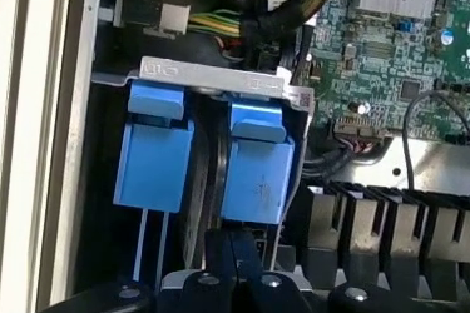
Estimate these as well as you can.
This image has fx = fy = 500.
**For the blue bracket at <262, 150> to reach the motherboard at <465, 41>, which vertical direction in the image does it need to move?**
up

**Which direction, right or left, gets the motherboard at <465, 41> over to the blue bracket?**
left

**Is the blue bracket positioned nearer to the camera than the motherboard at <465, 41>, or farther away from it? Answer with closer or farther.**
closer

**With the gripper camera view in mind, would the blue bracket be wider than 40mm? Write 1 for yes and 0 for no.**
0

